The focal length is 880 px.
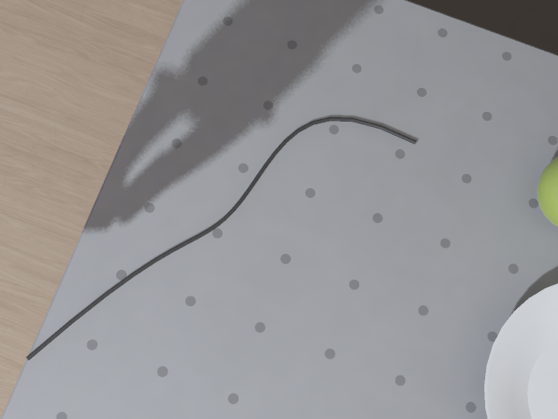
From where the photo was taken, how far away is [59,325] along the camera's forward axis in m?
0.698

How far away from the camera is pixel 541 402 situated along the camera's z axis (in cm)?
70.2

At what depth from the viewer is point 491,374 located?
685 millimetres

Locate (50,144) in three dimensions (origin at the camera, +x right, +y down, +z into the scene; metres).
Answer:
(-0.403, -0.115, 1.549)

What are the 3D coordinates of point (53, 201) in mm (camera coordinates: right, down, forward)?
(-391, -13, 1524)

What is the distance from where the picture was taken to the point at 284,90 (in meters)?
0.757

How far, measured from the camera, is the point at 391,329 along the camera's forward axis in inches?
28.07

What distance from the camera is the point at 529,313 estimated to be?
702 millimetres

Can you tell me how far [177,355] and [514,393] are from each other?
0.879 feet

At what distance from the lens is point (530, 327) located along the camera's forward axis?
0.705 m

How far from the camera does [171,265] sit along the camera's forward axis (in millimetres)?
715

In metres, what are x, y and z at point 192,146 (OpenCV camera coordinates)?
(-0.072, -0.053, 0.740)

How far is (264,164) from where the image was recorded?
736mm
